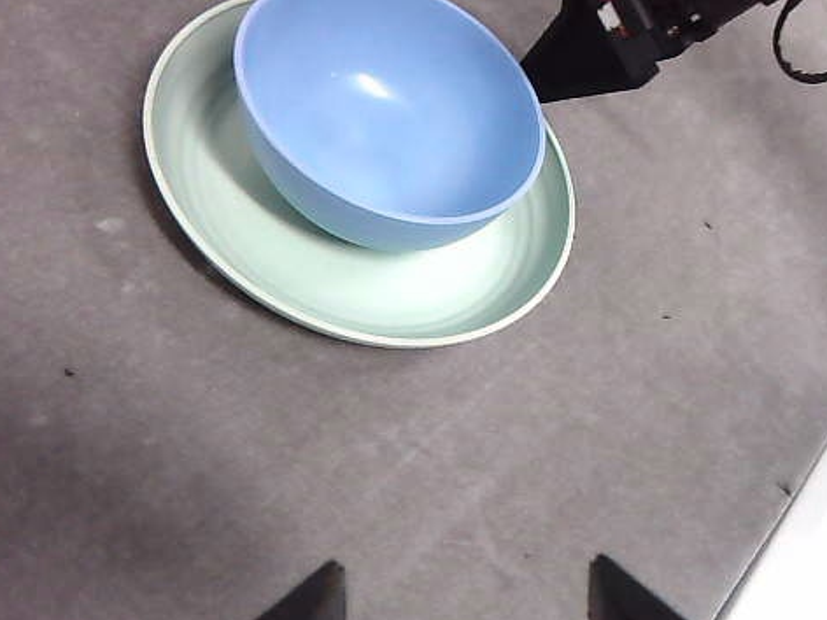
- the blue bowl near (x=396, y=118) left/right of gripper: left
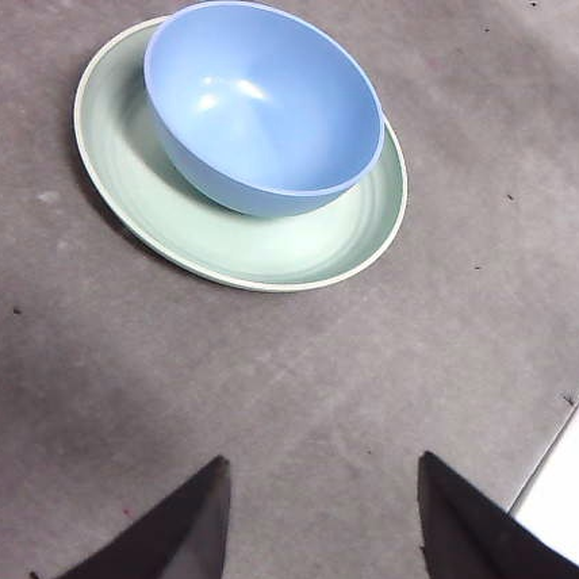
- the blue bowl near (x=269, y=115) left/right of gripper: left
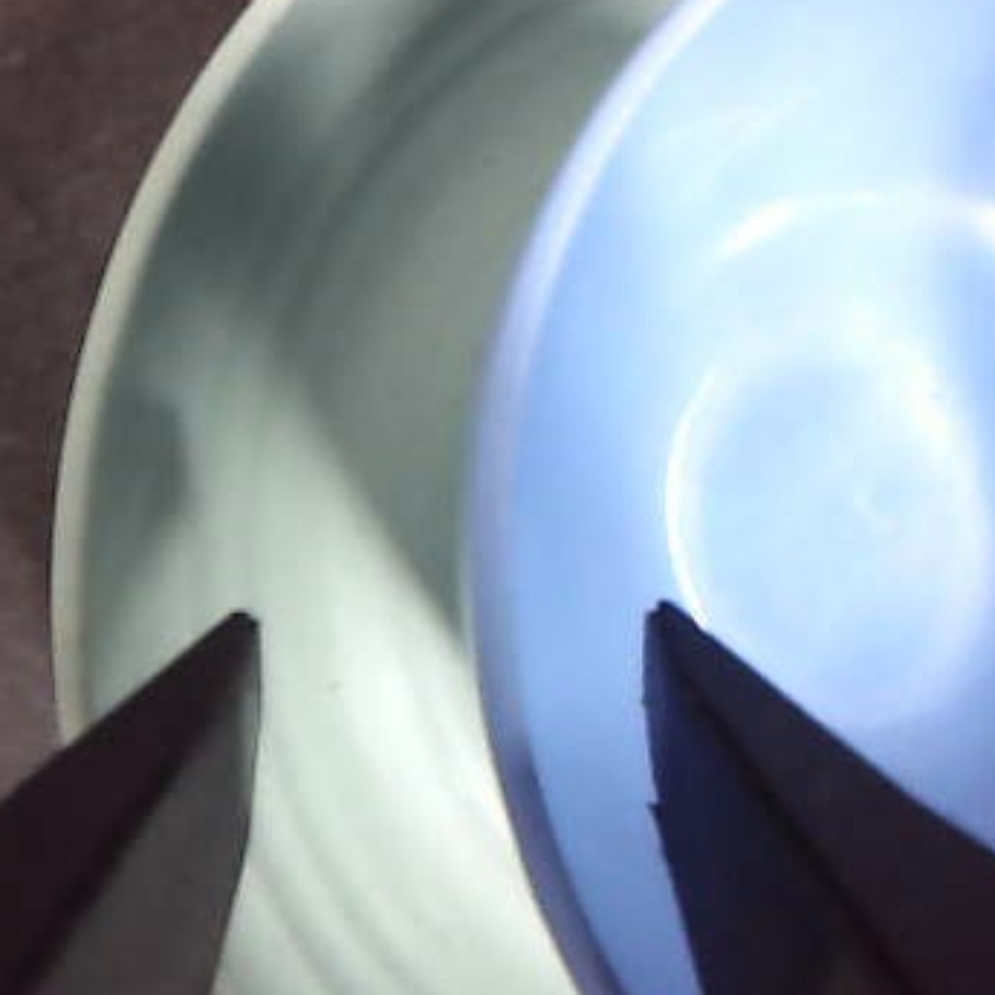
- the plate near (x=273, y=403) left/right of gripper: left
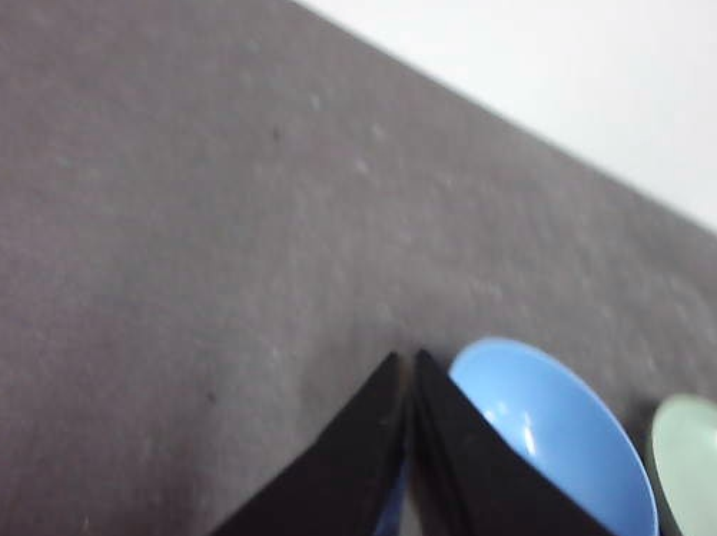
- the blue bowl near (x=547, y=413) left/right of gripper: right
